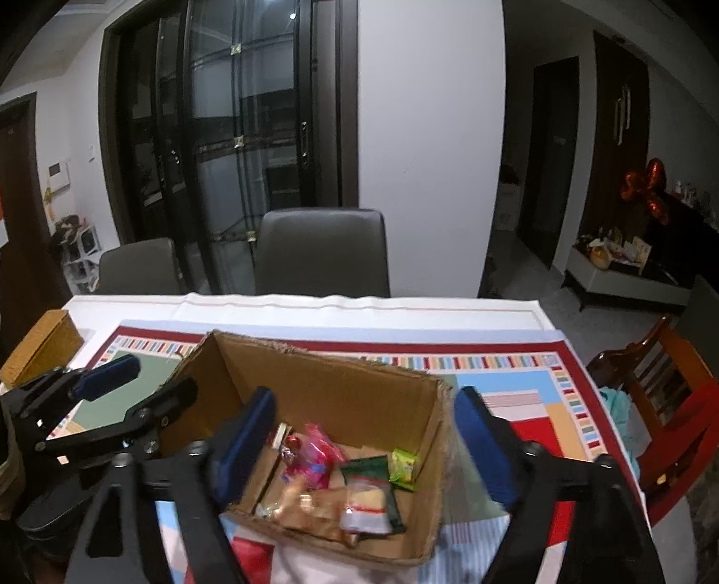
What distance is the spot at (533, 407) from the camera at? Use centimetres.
33.9 cm
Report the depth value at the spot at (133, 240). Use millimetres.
1469 mm
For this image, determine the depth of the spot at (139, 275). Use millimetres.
673 mm
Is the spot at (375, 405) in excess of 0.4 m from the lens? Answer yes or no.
No
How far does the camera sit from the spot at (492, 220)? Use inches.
45.9 in
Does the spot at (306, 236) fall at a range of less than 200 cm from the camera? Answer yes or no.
Yes
